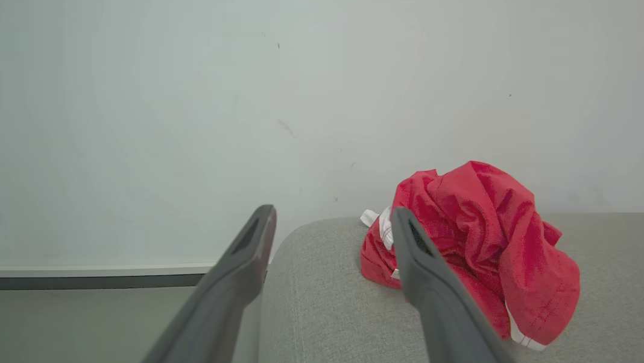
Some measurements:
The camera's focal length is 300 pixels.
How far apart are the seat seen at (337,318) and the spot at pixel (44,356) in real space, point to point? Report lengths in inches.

26.5

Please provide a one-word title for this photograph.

Fabric

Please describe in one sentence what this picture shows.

A crumpled red fabric item with white parts rests on a grey upholstered surface in front of a pale wall, with two dark gripper fingers in the foreground.

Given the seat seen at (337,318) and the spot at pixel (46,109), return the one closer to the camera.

seat seen at (337,318)

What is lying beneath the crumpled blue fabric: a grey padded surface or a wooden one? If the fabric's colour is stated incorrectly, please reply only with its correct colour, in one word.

Red

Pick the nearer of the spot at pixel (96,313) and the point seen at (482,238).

point seen at (482,238)

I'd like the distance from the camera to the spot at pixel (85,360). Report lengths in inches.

22.5

